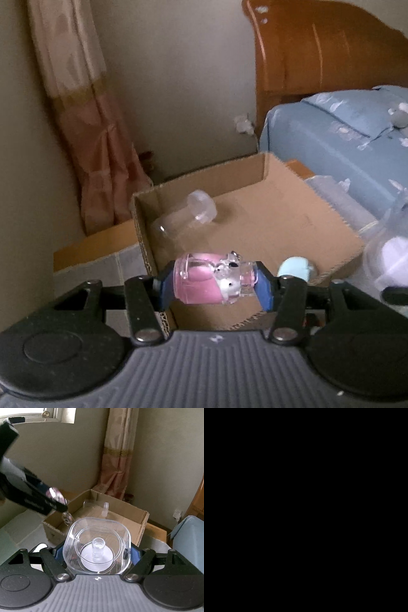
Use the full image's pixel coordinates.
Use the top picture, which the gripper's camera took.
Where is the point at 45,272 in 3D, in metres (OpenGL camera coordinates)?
(-0.333, -0.139, -0.392)

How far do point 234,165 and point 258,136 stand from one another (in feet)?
2.872

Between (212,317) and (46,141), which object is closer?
(212,317)

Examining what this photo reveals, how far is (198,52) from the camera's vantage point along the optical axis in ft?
3.083

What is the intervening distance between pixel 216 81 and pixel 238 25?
32.8 centimetres

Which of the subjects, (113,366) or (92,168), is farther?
(92,168)

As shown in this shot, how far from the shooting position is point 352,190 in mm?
675

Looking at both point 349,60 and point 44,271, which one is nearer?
point 44,271

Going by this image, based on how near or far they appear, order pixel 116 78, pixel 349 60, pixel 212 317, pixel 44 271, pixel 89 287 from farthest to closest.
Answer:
1. pixel 349 60
2. pixel 116 78
3. pixel 44 271
4. pixel 212 317
5. pixel 89 287

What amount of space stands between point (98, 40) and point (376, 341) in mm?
944

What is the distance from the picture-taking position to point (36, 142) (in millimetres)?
508

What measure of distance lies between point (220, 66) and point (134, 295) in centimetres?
118.3

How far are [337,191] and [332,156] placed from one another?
1.293 ft

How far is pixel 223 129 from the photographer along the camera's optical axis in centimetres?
125.7

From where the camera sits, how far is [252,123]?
1256 millimetres

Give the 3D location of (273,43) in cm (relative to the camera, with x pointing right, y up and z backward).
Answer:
(30.9, 74.5, -86.2)

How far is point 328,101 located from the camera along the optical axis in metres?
0.908

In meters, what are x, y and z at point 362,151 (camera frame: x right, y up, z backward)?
(0.577, 0.198, -0.699)

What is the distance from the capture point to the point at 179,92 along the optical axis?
104.3cm

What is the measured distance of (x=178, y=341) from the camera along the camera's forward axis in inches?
2.22

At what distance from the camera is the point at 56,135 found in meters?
0.684

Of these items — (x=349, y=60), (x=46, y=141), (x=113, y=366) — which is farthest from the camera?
(x=349, y=60)

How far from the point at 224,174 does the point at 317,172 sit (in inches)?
23.49
